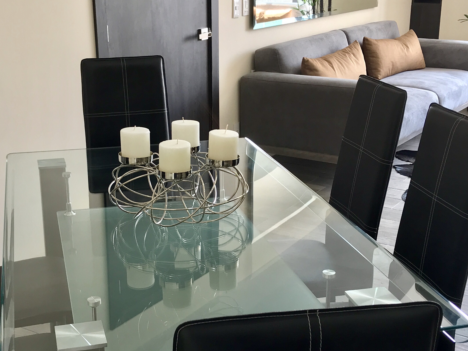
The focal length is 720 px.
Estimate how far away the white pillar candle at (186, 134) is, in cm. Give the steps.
Endpoints: (191, 120), (191, 149)
True span ≈ 7.8 cm
Apparent span = 149 − 120 = 29 px
Depth = focal length × true span ÷ apparent span = 720 × 7.8 ÷ 29 = 193.7 cm
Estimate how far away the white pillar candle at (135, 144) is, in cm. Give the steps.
Endpoints: (135, 126), (135, 158)
True span ≈ 8.6 cm
Apparent span = 158 − 126 = 32 px
Depth = focal length × true span ÷ apparent span = 720 × 8.6 ÷ 32 = 193.5 cm
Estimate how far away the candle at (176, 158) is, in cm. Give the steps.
Endpoints: (174, 139), (174, 173)
True span ≈ 8.2 cm
Apparent span = 173 − 139 = 34 px
Depth = focal length × true span ÷ apparent span = 720 × 8.2 ÷ 34 = 173.6 cm
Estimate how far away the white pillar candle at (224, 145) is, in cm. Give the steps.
Endpoints: (226, 128), (226, 161)
True span ≈ 8.2 cm
Apparent span = 161 − 128 = 33 px
Depth = focal length × true span ÷ apparent span = 720 × 8.2 ÷ 33 = 178.9 cm
